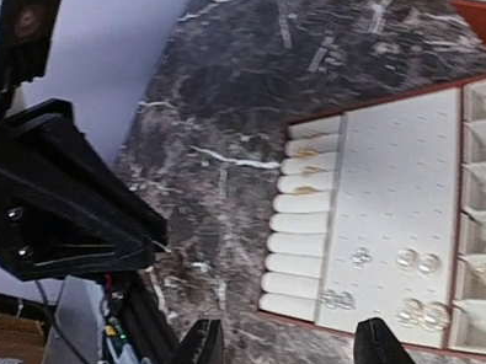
Should the camera pan right to bring the tray at pixel 423,215 to the centre of the shot?
Yes.
Suppose the photo fades out column by column, beginning on the left. Is the tray at pixel 423,215 gone before the middle of the picture?
No.
